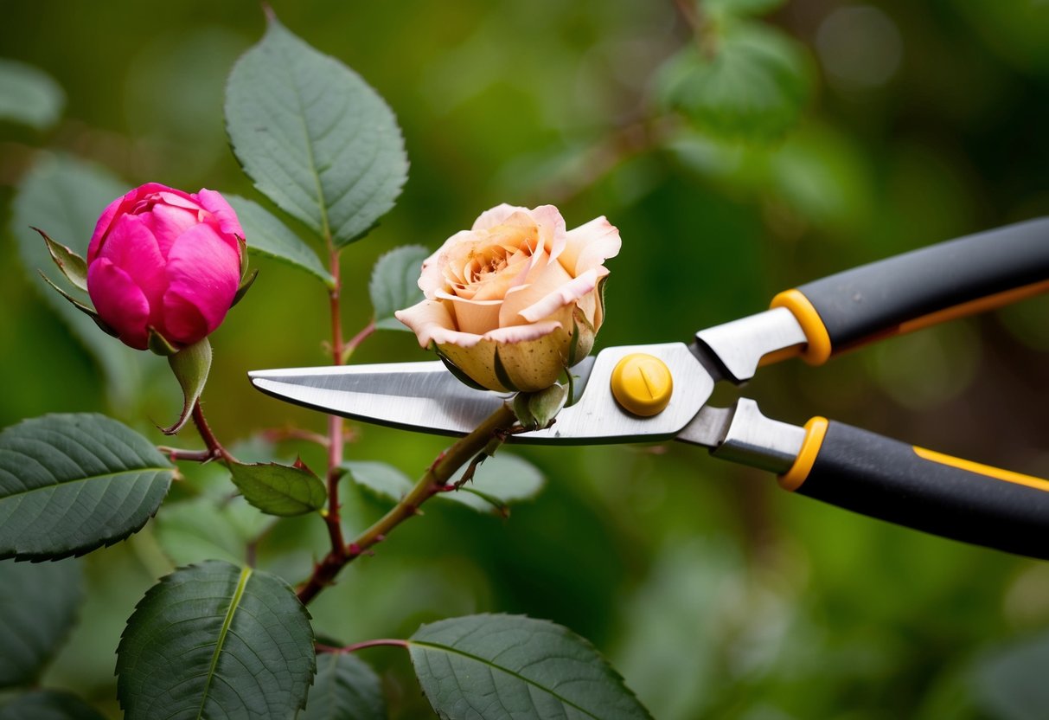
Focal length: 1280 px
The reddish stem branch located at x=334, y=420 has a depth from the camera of 29 cm.
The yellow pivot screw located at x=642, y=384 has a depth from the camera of 28 cm.
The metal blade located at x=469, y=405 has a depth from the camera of 27 cm.
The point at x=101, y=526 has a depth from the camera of 24 cm.
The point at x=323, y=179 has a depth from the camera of 29 cm.
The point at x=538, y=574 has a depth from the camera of 41 cm.
